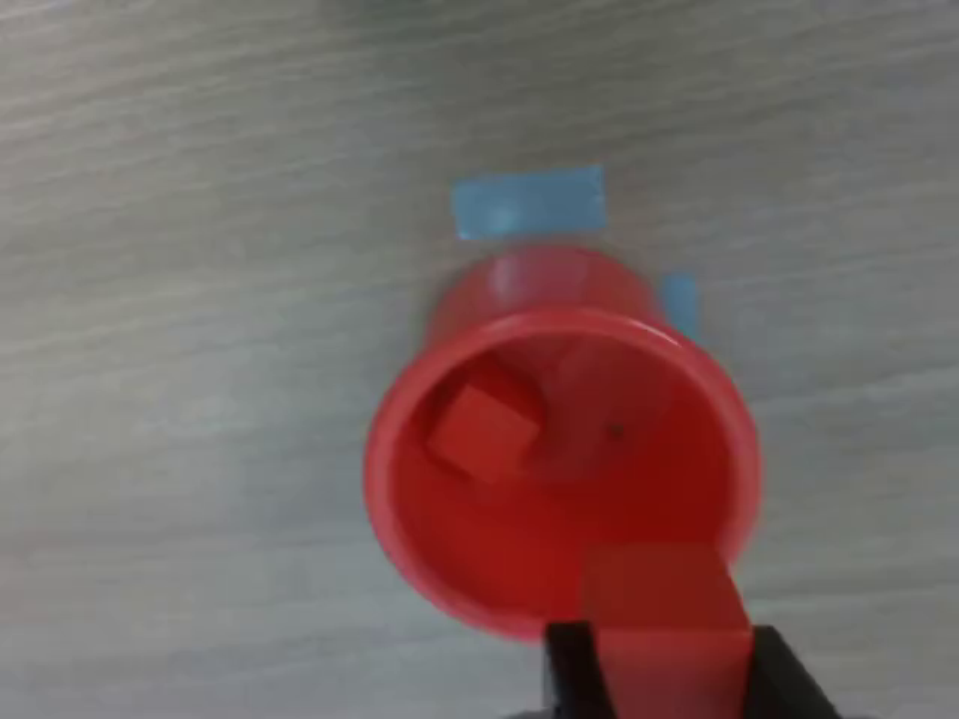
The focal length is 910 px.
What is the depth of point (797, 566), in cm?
31.8
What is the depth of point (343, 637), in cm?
33.7
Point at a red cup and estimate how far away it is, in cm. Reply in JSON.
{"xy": [555, 427], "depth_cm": 28.7}
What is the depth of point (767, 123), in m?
0.26
